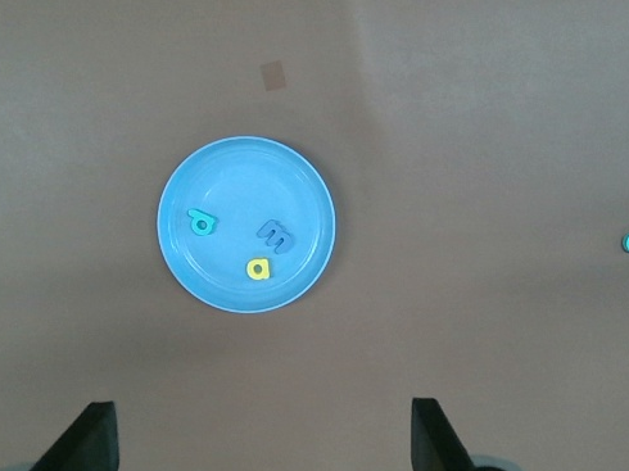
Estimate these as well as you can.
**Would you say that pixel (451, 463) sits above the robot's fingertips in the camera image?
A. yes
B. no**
B.

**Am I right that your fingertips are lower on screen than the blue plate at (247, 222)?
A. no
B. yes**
B.

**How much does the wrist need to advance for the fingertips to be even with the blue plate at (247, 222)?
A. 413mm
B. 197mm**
A.

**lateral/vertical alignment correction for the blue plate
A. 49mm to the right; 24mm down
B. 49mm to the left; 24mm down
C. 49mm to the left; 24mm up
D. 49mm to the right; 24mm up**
C.

